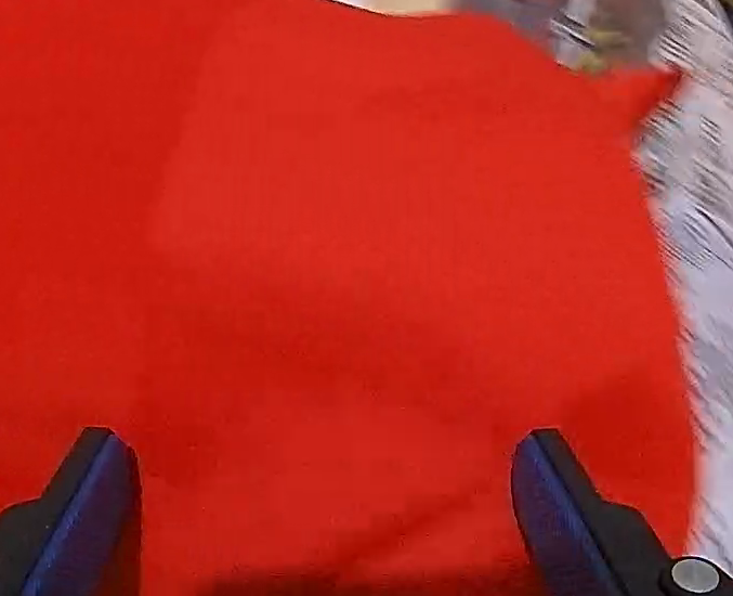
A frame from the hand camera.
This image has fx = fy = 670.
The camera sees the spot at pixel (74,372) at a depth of 12.1 centimetres.
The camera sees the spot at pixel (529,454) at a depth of 10.7 centimetres.
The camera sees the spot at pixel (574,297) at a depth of 14.0 centimetres.
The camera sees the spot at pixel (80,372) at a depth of 12.1 centimetres.
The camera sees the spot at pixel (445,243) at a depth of 14.3 centimetres.
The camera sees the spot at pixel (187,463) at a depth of 11.6 centimetres.
